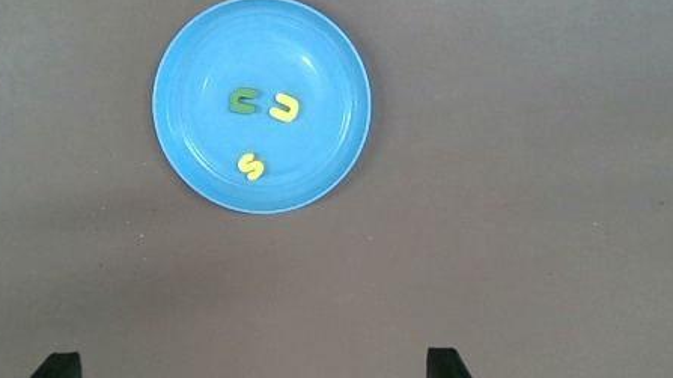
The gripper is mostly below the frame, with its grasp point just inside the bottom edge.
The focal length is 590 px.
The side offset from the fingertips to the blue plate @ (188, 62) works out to 8.8 centimetres left.
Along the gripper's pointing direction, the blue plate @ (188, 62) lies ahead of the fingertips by 38.4 centimetres.
